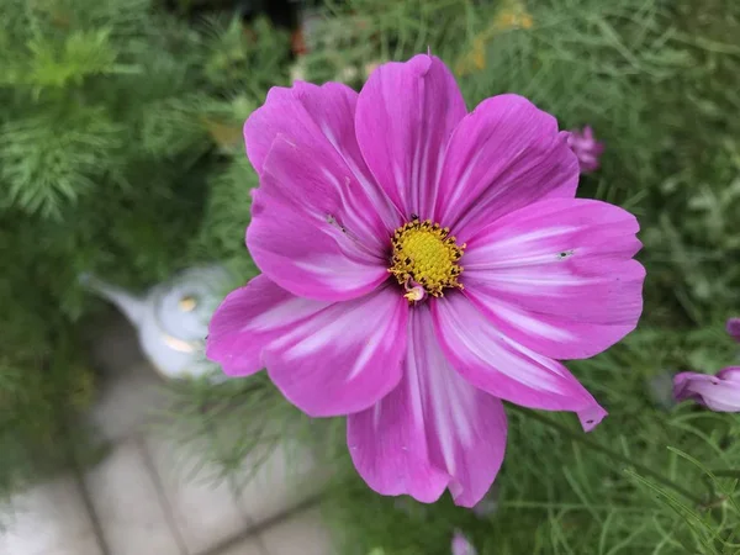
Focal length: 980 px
Determine the physical width of the pink cosmos flower at (422, 270). Give it in millimeters. Digits only.
78
How far back from the lens is the pink petal at (316, 196) (millimeters)? Digits only.
184
distance from the plant stem at (608, 452) to the pink petal at (316, 196) (millimeters)? Digits only.
82
How far back from the lens is the pink cosmos flower at (422, 270) (millimeters)? Digits only.
193
Camera distance of the plant stem at (608, 452) (millimeters)? Digits only.
206
